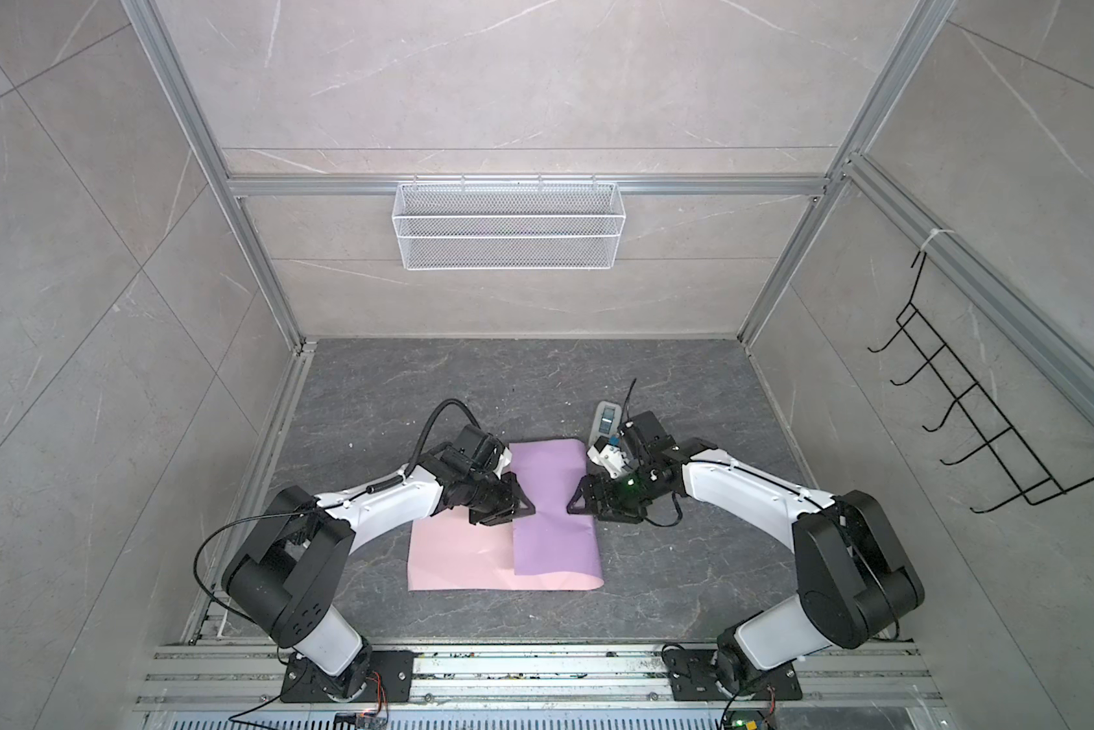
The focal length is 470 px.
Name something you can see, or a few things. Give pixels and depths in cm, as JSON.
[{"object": "black wire hook rack", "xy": [998, 456], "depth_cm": 64.1}, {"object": "white wire mesh basket", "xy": [434, 234], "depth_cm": 95.2}, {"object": "aluminium base rail", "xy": [193, 693], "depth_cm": 75.7}]
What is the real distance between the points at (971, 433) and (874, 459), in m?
0.16
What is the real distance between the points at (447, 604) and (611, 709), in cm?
30.2
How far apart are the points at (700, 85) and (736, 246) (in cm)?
37.5
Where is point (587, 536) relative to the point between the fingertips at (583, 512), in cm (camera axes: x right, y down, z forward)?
0.1, 3.2, -3.7
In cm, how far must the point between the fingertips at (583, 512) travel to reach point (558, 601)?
15.8
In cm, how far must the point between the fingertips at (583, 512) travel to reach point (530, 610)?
19.0
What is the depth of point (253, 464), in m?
1.05
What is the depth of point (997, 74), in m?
0.65
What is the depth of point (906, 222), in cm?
75.8
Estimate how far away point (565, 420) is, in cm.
106.7
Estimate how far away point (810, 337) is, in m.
1.04
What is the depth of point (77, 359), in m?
0.63
